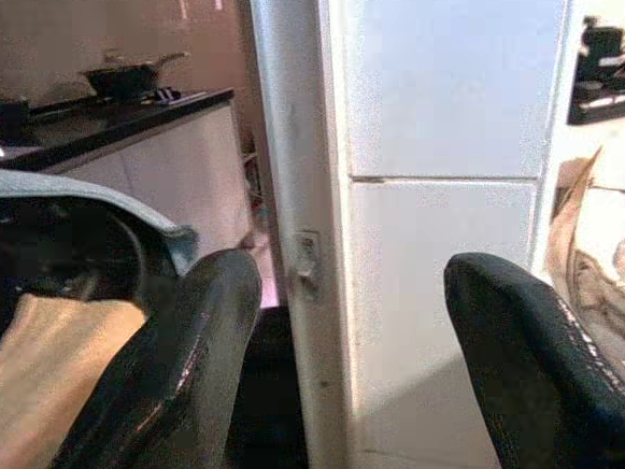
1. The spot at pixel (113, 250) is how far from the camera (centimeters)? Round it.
24
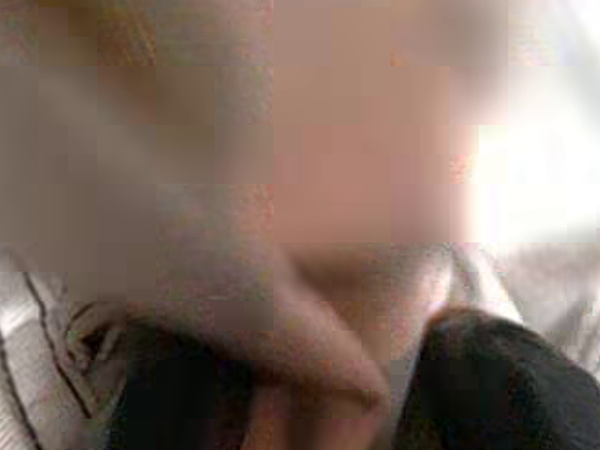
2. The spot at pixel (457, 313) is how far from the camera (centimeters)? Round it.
9
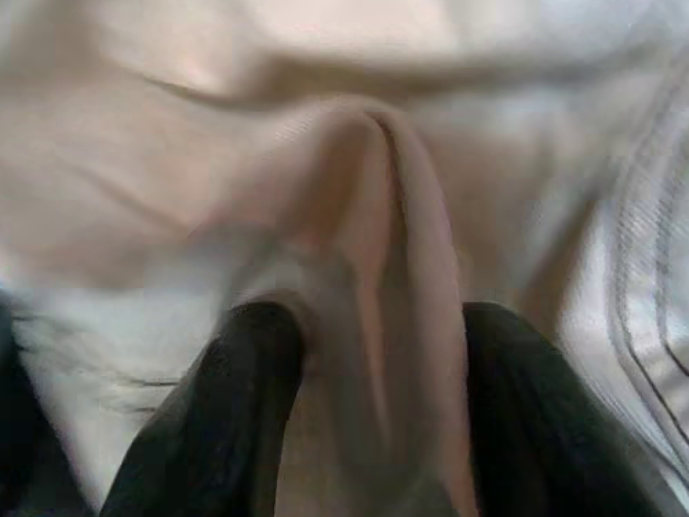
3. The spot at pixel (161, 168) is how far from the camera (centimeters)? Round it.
9
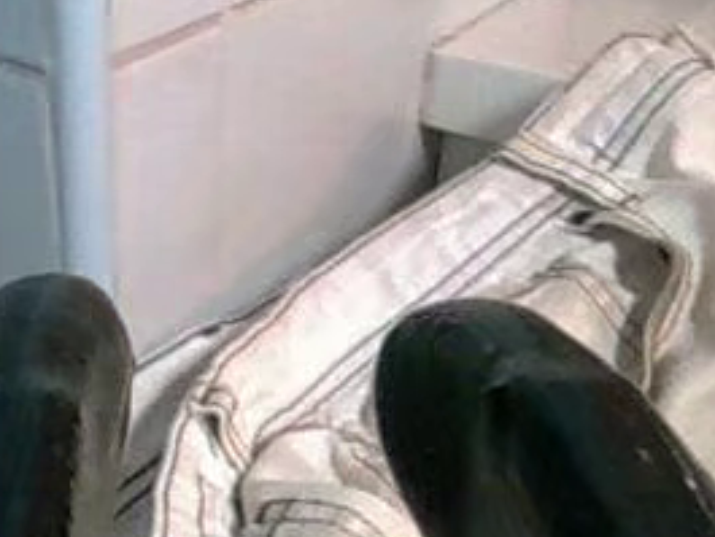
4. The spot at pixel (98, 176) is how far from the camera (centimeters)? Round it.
29
